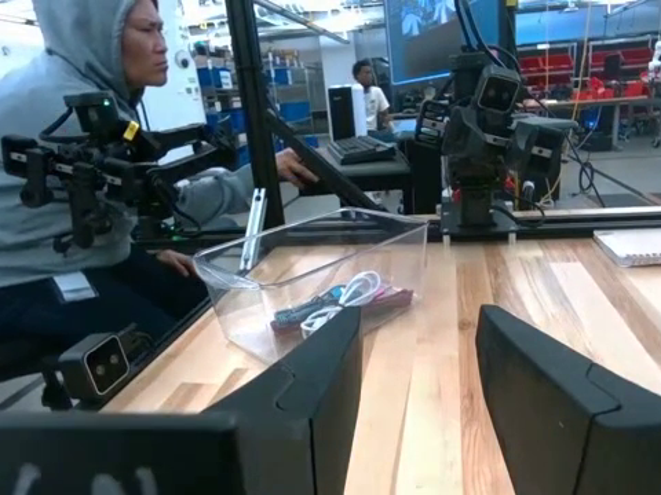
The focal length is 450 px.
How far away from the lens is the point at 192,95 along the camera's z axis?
14.197ft

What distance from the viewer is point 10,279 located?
79.3 cm

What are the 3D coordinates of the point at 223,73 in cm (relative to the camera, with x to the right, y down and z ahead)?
(-108.7, -180.3, 471.3)

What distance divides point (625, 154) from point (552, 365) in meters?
5.894

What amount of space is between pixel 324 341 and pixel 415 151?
111.0 centimetres

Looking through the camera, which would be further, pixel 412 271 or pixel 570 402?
pixel 412 271

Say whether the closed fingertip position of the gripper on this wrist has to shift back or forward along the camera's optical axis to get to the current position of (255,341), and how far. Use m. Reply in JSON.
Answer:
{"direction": "forward", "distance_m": 0.352}

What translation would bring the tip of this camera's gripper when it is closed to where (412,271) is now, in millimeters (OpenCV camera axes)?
(78, 10, 420)

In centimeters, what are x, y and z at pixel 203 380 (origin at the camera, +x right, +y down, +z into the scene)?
(-12.6, 13.3, 45.6)

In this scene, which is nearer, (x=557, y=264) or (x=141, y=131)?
(x=557, y=264)

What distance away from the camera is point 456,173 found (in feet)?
2.341

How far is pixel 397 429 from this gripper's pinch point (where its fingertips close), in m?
0.273

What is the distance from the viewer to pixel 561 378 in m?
0.064

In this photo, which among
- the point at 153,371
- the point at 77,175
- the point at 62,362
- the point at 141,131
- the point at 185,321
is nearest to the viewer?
the point at 62,362

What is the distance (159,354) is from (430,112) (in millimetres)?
448

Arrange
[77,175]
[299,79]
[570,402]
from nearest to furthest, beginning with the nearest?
[570,402] < [77,175] < [299,79]

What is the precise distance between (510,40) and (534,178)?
548 mm

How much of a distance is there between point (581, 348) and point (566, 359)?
408mm

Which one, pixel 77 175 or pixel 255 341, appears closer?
pixel 255 341

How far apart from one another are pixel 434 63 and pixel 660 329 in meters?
1.049

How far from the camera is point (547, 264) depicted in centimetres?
61.5

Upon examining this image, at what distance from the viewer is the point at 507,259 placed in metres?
0.650

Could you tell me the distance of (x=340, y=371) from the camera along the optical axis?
73 mm

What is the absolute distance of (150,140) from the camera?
0.862 metres

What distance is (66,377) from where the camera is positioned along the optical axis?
423mm

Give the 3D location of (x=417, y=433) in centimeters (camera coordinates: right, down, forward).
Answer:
(6.9, 14.7, 34.0)

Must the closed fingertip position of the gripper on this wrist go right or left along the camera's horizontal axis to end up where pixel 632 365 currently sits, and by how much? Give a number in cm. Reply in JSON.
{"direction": "right", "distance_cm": 25.6}
